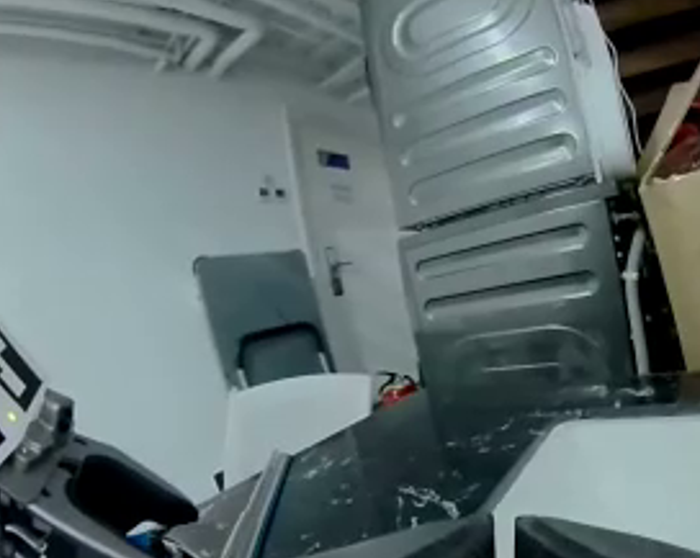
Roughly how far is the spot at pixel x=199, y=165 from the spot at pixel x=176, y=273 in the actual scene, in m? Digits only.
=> 0.62
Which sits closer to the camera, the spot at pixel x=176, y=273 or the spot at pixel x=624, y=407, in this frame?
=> spot at pixel x=624, y=407
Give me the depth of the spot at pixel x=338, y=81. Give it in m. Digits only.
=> 2.83
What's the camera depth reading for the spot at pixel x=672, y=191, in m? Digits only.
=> 0.33
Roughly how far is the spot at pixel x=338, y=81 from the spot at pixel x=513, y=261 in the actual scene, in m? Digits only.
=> 2.55
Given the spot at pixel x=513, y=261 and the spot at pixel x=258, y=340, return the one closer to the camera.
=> spot at pixel x=513, y=261
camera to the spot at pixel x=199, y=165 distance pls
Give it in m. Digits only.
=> 2.27
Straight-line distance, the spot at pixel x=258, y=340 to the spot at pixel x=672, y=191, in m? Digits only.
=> 1.97
